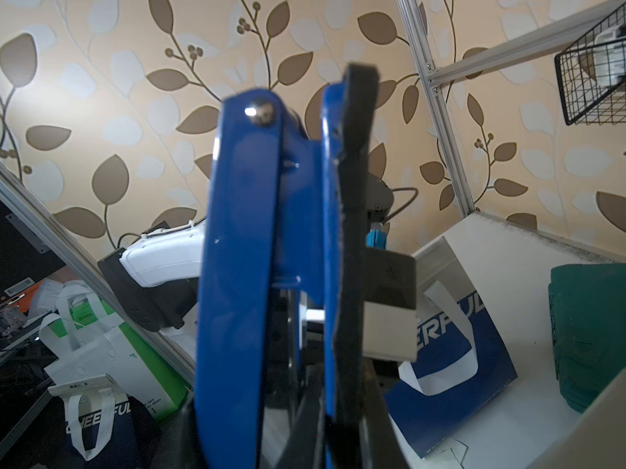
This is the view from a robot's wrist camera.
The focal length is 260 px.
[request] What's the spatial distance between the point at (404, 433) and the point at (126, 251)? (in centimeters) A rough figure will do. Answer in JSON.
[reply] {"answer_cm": 45}
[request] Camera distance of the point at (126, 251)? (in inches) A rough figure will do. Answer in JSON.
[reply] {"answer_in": 14}
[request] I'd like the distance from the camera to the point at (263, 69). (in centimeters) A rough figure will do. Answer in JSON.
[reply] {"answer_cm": 65}
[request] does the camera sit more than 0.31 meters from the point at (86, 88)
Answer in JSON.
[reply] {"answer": true}
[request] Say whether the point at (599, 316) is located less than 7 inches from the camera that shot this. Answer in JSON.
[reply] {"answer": false}
